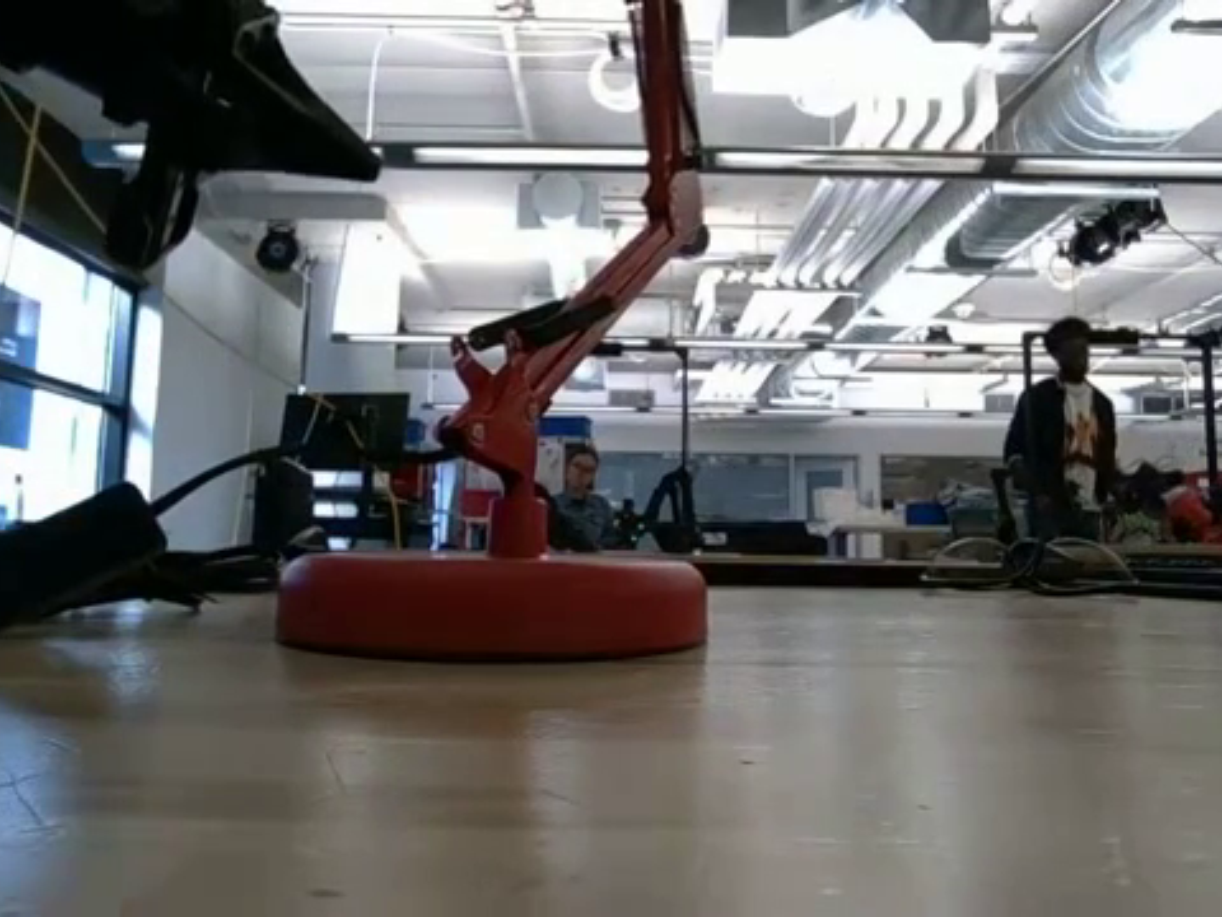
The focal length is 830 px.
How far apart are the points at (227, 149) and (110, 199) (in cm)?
6.0
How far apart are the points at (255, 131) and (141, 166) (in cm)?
6.3
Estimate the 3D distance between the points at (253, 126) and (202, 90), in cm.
2.8
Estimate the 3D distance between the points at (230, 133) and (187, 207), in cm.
8.9
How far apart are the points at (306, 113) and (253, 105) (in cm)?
2.1
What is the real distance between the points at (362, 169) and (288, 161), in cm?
3.1
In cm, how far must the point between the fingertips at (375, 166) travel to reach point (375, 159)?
0.6
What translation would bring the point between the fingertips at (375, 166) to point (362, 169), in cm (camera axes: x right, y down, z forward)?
-0.4, 0.3, -0.7
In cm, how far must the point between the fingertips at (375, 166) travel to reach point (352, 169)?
1.2
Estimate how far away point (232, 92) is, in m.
0.338
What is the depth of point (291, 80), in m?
0.366
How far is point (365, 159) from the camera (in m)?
0.372
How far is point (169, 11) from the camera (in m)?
0.331
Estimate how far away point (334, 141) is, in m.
0.363
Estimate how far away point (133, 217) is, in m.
0.365
